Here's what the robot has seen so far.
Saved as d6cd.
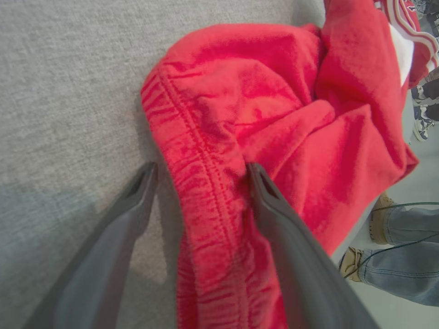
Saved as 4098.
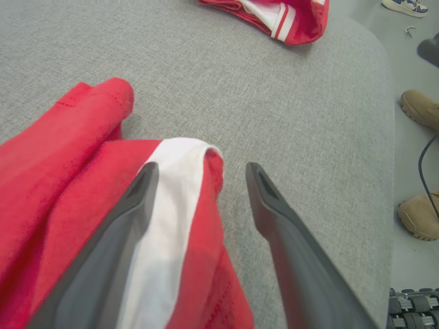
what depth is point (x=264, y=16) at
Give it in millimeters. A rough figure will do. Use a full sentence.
From where the picture was taken, point (x=264, y=16) is about 231 mm away.
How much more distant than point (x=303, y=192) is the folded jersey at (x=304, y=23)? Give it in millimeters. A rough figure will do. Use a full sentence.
Along the depth axis, the folded jersey at (x=304, y=23) lies beyond point (x=303, y=192) by 65 mm.
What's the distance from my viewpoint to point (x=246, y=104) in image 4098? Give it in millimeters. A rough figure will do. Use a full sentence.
Measured from the camera, point (x=246, y=104) in image 4098 is 183 mm away.
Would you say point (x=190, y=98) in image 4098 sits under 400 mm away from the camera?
Yes
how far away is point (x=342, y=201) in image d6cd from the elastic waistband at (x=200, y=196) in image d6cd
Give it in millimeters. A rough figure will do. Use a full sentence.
A string stretched from the elastic waistband at (x=200, y=196) in image d6cd to point (x=342, y=201) in image d6cd would measure 77 mm.
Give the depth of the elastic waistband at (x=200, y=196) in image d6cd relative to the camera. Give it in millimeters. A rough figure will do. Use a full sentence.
In camera coordinates, the elastic waistband at (x=200, y=196) in image d6cd has a depth of 89 mm.
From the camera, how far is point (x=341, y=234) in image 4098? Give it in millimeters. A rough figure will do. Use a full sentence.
Measured from the camera, point (x=341, y=234) in image 4098 is 158 mm away.
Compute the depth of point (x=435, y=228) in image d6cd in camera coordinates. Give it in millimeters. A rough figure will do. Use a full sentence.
The distance between the lens and point (x=435, y=228) in image d6cd is 801 mm.
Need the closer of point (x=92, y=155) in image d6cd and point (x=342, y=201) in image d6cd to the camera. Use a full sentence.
Comparing point (x=92, y=155) in image d6cd and point (x=342, y=201) in image d6cd, the smaller distance from the camera belongs to point (x=92, y=155) in image d6cd.
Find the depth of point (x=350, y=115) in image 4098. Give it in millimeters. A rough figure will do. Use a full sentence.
Point (x=350, y=115) in image 4098 appears at a camera distance of 221 mm.
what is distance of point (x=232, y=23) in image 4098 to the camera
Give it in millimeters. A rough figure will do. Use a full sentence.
The distance from the camera to point (x=232, y=23) in image 4098 is 239 mm.
